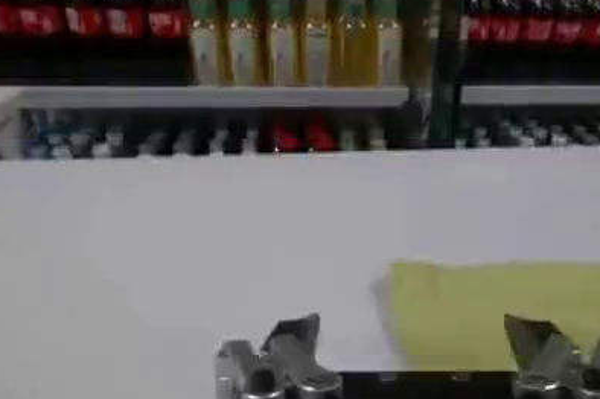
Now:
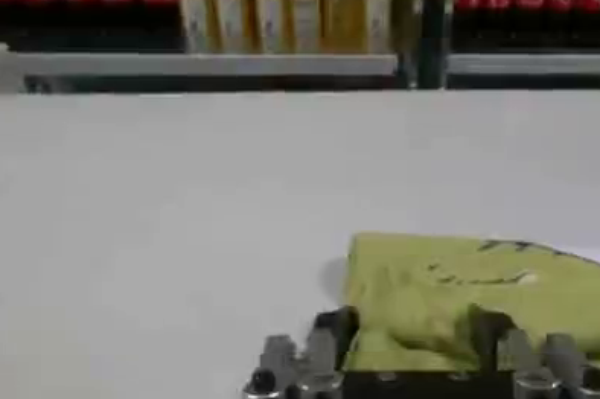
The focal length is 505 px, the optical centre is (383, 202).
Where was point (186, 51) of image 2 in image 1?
[195, 84]
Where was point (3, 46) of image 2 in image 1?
[18, 90]
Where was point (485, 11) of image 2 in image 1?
[494, 45]
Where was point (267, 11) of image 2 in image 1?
[278, 44]
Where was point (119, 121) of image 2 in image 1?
[173, 194]
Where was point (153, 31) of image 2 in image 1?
[161, 64]
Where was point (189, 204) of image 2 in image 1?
[281, 307]
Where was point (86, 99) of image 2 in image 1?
[128, 164]
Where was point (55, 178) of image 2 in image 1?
[132, 275]
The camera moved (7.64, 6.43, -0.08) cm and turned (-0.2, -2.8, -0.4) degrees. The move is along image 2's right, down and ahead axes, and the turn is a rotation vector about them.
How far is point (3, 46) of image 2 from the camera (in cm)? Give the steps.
Match in image 1: (18, 90)
Lens distortion: small
With the camera's turn undone = (18, 90) rotated by (0.2, 2.8, 0.4) degrees = (55, 89)
Disparity in x = 55 - 3 = 52 px
Pixels from centre = 55 - 383 = -328 px
Depth = (focal length · move right - pixels from centre · move ahead) / disparity = (505 · 7.64 - (-328) · (-0.08)) / 52 = (3858.2 - 26.24) / 52 = 3831.96 / 52 = 73.7 cm
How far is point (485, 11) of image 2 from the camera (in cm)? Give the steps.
Match in image 1: (494, 45)
Lens distortion: small
With the camera's turn undone = (494, 45) rotated by (0.2, 2.8, 0.4) degrees = (521, 42)
Disparity in x = 521 - 485 = 36 px
Pixels from centre = 521 - 383 = 138 px
Depth = (focal length · move right - pixels from centre · move ahead) / disparity = (505 · 7.64 - 138 · (-0.08)) / 36 = (3858.2 - (-11.04)) / 36 = 3869.24 / 36 = 107.5 cm
